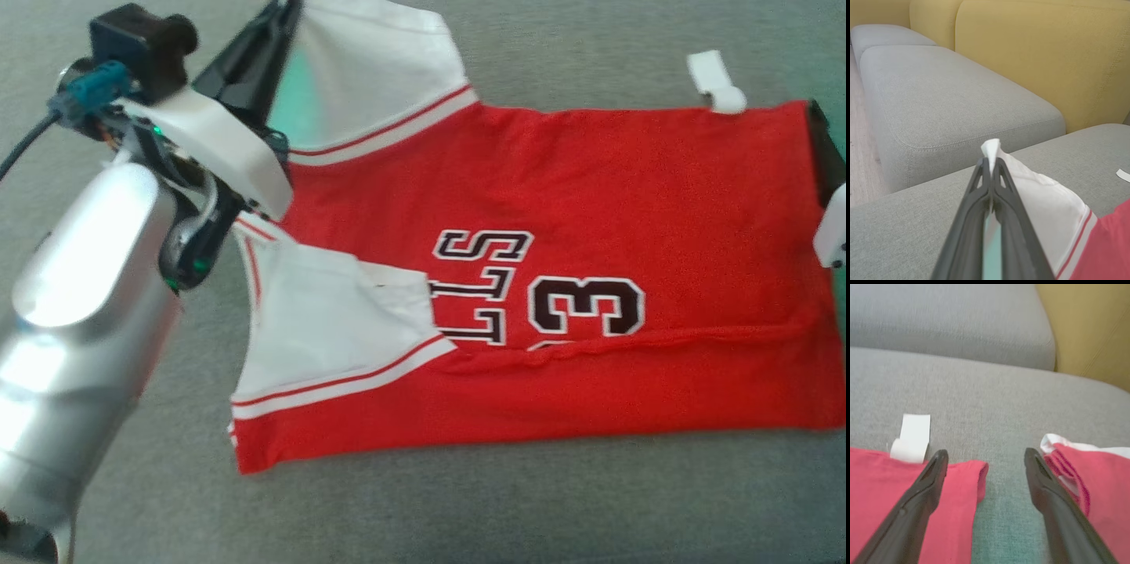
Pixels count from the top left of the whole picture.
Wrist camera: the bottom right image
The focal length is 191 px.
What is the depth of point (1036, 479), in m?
0.086
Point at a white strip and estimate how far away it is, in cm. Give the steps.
Location: (913, 437)
Endpoints: (900, 433), (929, 441)
Apparent span = sqrt((929 - 900)^2 + (441 - 433)^2) = 30 px
True span ≈ 2.7 cm
Depth = focal length * true span / apparent span = 191 * 2.7 / 30 = 17.2 cm
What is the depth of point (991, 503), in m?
0.147
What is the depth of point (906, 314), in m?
0.361
